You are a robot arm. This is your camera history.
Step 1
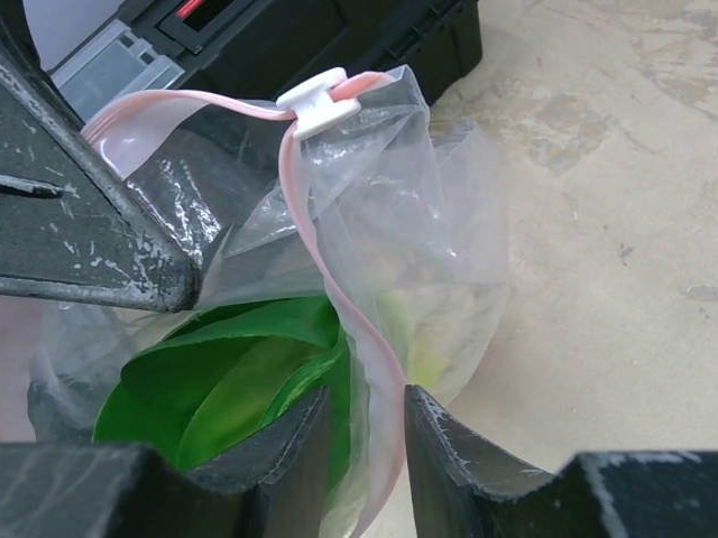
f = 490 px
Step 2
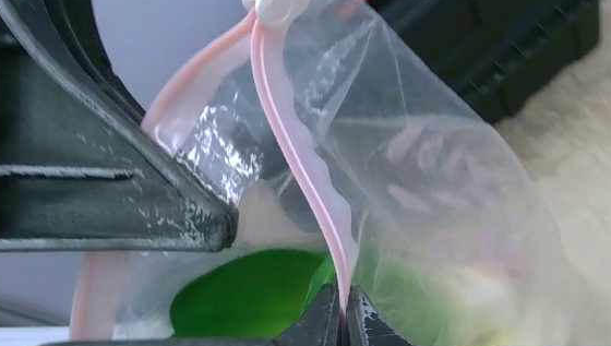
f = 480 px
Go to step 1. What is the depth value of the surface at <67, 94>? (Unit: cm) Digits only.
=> 40.2
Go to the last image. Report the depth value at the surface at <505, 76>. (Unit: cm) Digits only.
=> 44.9
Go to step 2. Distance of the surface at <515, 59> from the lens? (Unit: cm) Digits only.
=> 44.7
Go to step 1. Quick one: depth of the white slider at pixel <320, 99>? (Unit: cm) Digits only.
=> 12.8
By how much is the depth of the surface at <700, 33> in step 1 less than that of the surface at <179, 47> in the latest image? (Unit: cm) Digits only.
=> 13.5
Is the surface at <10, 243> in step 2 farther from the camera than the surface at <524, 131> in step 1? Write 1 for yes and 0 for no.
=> 0
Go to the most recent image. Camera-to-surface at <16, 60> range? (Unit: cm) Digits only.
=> 15.7
